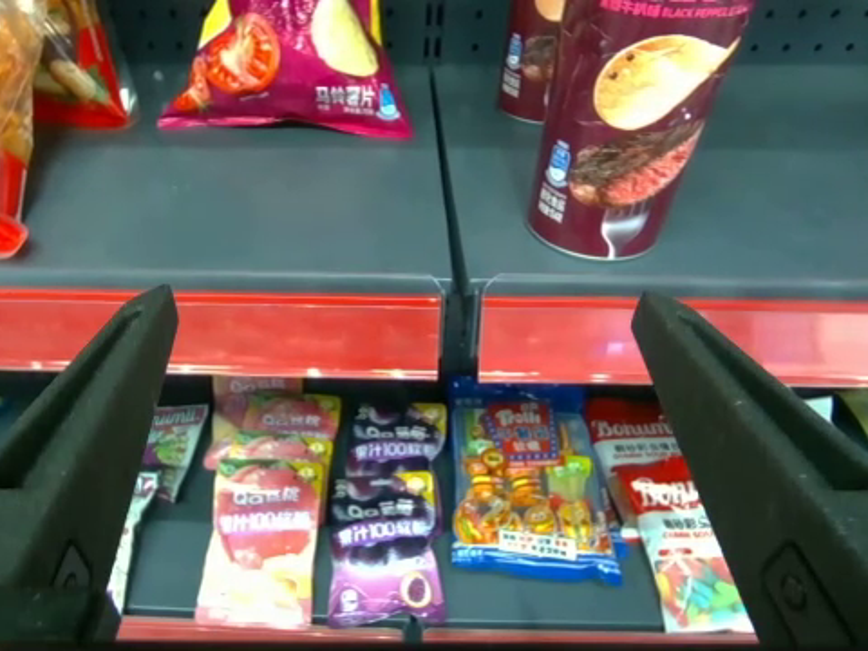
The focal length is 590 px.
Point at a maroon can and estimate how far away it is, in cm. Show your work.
Position in the image: (644, 55)
Opposite edges: (549, 106), (698, 134)
Apparent size = √((698 - 549)² + (134 - 106)²) = 152 px
Real size ≈ 6.3 cm
Depth = focal length · real size / apparent size = 590 · 6.3 / 152 = 24.5 cm
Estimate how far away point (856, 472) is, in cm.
7.8
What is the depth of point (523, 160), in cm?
34.8
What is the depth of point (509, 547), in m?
0.572
